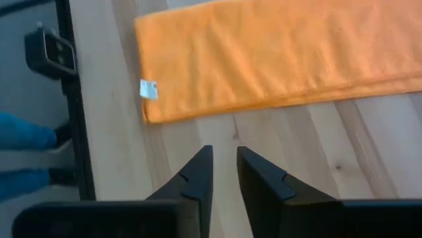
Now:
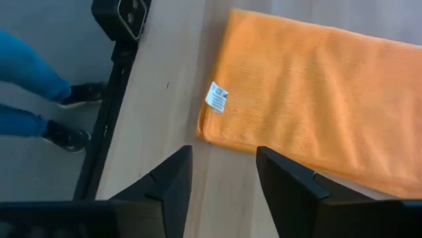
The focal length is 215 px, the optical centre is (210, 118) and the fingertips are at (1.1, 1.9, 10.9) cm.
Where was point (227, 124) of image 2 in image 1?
[164, 104]
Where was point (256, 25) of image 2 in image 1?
[157, 23]
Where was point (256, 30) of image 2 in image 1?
[159, 27]
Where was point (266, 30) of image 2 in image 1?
[166, 24]
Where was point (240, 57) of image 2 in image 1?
[155, 53]
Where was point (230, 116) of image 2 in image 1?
[164, 98]
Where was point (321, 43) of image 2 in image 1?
[210, 17]
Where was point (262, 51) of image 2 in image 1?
[170, 41]
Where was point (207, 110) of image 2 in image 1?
[146, 101]
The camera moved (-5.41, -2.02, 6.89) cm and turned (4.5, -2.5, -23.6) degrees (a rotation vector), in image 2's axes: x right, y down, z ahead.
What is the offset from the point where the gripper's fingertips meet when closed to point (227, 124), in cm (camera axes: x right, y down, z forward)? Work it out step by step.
Same point in image 1: (164, 104)
Lens distortion: small
Corrected for the turn = (164, 104) rotated by (-4.5, 2.5, 23.6) degrees = (180, 105)
Disparity in x = 180 - 227 = -47 px
Pixels from centre = 180 - 210 = -30 px
Depth = (focal length * move right - pixels from centre * move ahead) / disparity = (215 * (-5.41) - (-30) * 6.89) / (-47) = (-1163.15 - (-206.7)) / (-47) = -956.45 / (-47) = 20.4 cm
Right of the camera = (x - centre x) * depth / focal length = (227 - 210) * 20.4 / 215 = 1.6 cm
Down from the camera = (y - centre y) * depth / focal length = (124 - 118) * 20.4 / 215 = 0.6 cm
From the fingertips = (right, down, depth) - fingertips = (1.6, 0.6, 20.4) - (1.1, 1.9, 10.9) = (0.5, -1.3, 9.5) cm
Between the fingers? no
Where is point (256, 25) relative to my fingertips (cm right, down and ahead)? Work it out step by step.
Same point in image 1: (157, 23)
Lens distortion: small
Corrected for the turn = (157, 23) rotated by (-4.5, 2.5, 23.6) degrees = (205, 32)
Disparity in x = 205 - 256 = -51 px
Pixels from centre = 205 - 210 = -5 px
Depth = (focal length * move right - pixels from centre * move ahead) / disparity = (215 * (-5.41) - (-5) * 6.89) / (-51) = (-1163.15 - (-34.45)) / (-51) = -1128.7 / (-51) = 22.1 cm
Right of the camera = (x - centre x) * depth / focal length = (256 - 210) * 22.1 / 215 = 4.7 cm
Down from the camera = (y - centre y) * depth / focal length = (25 - 118) * 22.1 / 215 = -9.6 cm
From the fingertips = (right, down, depth) - fingertips = (4.7, -9.6, 22.1) - (1.1, 1.9, 10.9) = (3.6, -11.5, 11.2) cm
Between the fingers? no
